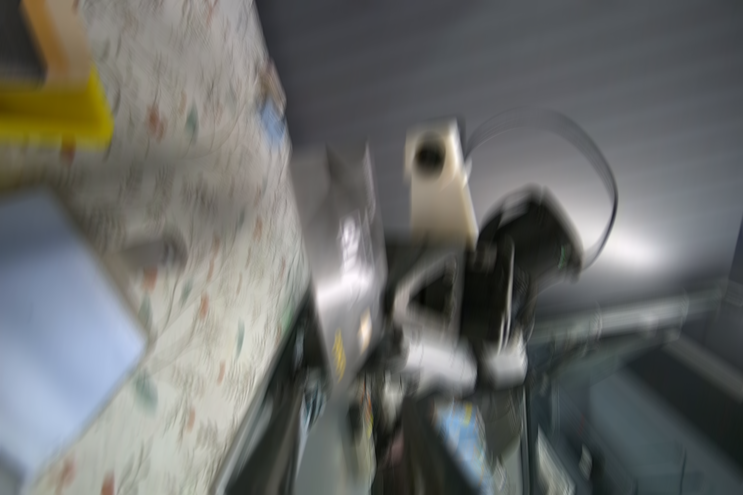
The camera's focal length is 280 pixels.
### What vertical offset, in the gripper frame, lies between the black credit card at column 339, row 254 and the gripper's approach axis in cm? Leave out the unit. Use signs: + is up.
+4

